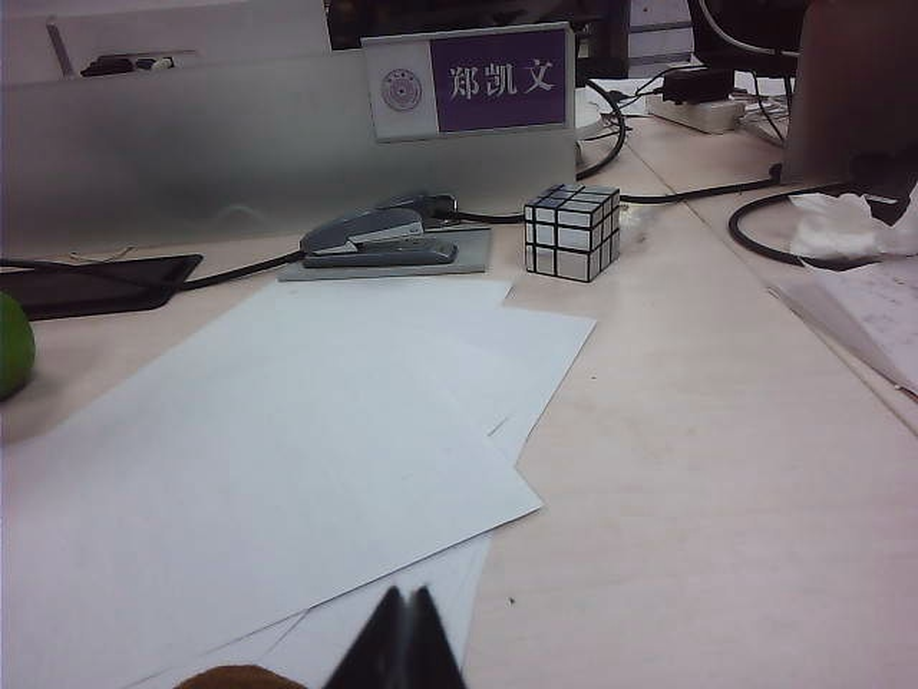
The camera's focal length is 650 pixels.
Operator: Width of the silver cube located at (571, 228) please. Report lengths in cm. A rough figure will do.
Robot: 8 cm
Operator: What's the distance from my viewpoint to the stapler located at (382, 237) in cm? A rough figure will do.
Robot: 56 cm
